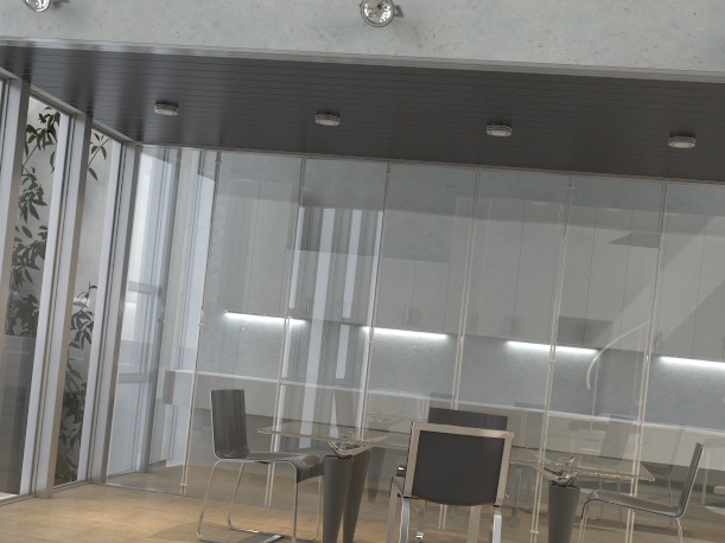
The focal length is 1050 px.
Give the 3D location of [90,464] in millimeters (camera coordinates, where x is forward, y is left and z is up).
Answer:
(8115, 2125, -1506)

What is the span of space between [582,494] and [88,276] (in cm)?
398

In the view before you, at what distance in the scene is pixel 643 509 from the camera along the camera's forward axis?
5.88 meters

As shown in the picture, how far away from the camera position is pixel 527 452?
647 centimetres

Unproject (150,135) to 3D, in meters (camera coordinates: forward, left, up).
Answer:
(7.95, 1.60, 1.02)

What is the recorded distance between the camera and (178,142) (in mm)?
8125

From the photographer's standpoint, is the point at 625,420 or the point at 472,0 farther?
the point at 625,420

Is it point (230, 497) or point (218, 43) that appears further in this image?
point (230, 497)

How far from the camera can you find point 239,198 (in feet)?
26.6

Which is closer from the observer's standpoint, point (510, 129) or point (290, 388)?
point (510, 129)

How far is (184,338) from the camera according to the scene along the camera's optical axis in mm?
8087

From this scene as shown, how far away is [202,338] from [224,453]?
1682mm

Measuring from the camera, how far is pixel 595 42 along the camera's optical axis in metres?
5.00

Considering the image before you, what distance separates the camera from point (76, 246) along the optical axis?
7.40 metres

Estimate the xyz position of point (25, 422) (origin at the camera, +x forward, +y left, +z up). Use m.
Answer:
(7.09, 2.30, -1.03)

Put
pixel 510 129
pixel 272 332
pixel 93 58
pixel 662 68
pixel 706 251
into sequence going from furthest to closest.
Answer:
pixel 272 332
pixel 706 251
pixel 510 129
pixel 93 58
pixel 662 68

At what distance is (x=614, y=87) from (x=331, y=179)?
310 cm

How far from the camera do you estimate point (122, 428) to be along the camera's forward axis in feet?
26.7

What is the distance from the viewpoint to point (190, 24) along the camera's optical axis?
17.6ft

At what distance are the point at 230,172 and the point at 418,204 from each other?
1475mm

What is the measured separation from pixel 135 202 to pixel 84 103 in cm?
140

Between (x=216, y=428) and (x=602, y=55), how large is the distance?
315 centimetres

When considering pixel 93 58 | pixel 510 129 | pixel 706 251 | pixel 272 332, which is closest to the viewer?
pixel 93 58
